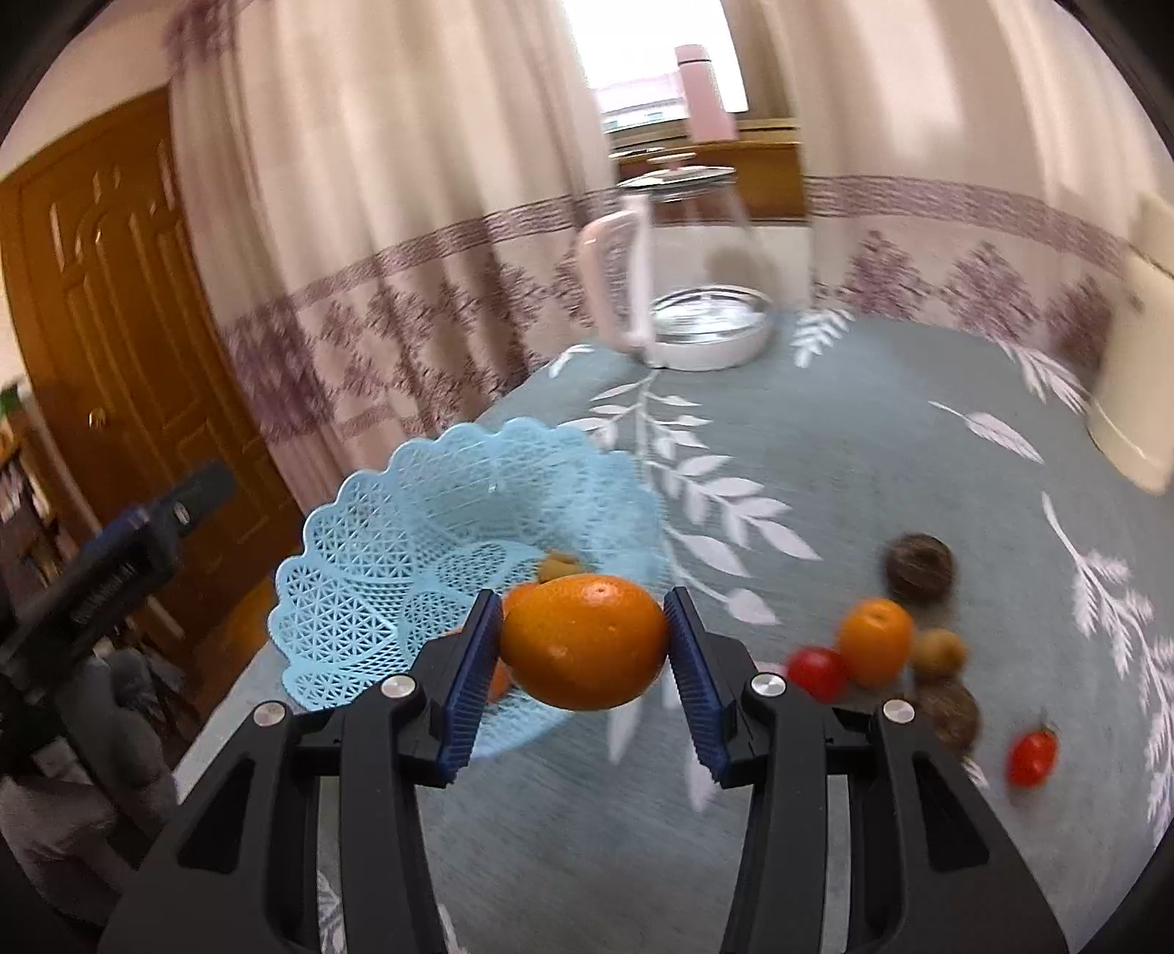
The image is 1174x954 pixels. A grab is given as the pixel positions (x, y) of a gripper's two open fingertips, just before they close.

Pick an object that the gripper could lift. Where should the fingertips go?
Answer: [[858, 553], [970, 602]]

